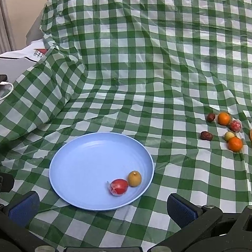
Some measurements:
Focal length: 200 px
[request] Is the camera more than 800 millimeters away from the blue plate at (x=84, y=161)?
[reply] No
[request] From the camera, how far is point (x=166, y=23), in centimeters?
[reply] Somewhere near 61.5 centimeters.
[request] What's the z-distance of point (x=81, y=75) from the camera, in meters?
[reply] Looks like 0.673 meters.
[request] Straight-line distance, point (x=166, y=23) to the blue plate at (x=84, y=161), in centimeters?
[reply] ~53.9 centimeters
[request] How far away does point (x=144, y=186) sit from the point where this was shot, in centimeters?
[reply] Point (x=144, y=186) sits about 32.6 centimeters away.
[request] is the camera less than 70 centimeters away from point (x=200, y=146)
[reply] Yes
